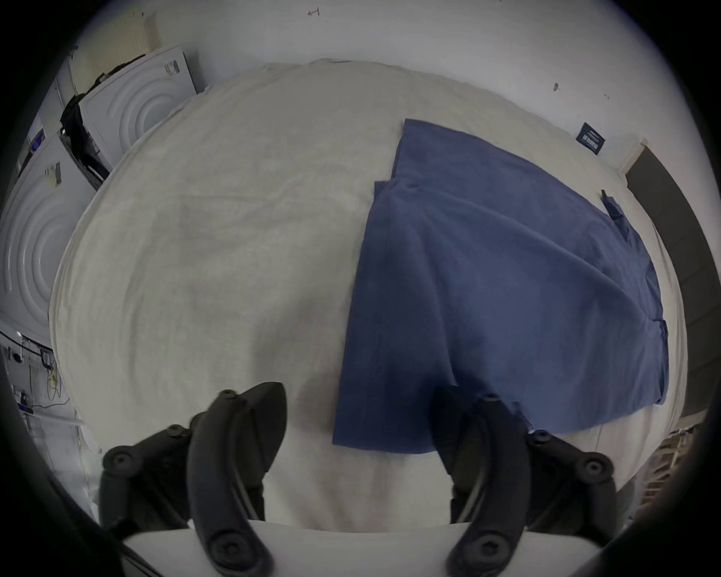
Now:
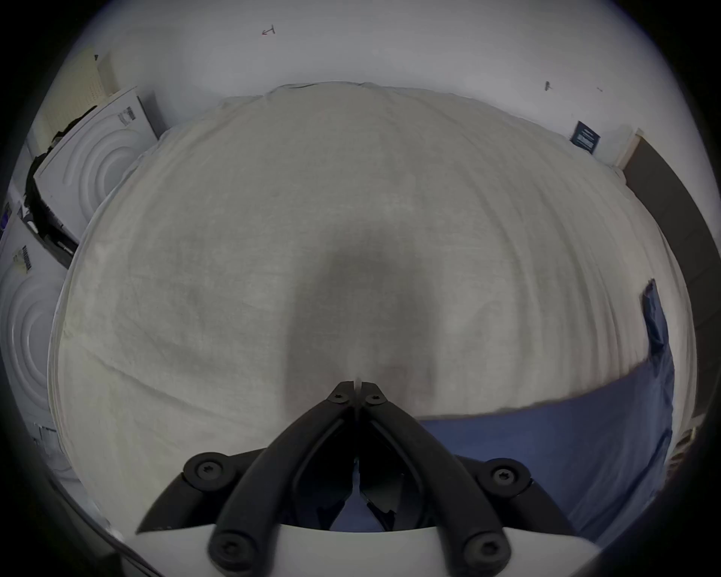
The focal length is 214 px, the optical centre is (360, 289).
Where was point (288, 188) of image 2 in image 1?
[340, 108]
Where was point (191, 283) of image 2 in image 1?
[267, 141]
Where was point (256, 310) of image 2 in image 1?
[318, 148]
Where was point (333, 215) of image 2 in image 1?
[369, 120]
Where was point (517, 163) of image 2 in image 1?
[505, 126]
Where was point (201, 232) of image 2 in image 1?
[274, 122]
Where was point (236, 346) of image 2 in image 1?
[301, 160]
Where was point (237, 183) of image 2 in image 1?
[299, 104]
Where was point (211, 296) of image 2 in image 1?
[284, 144]
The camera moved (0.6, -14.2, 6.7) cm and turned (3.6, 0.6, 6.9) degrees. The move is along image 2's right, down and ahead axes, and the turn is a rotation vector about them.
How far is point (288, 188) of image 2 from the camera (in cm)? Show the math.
Same point in image 1: (340, 108)
Lens distortion: too large to triangulate
Depth by eye ≈ 18.2 cm
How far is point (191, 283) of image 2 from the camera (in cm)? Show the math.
Same point in image 1: (267, 141)
Lens distortion: too large to triangulate
Depth by eye ≈ 13.9 cm
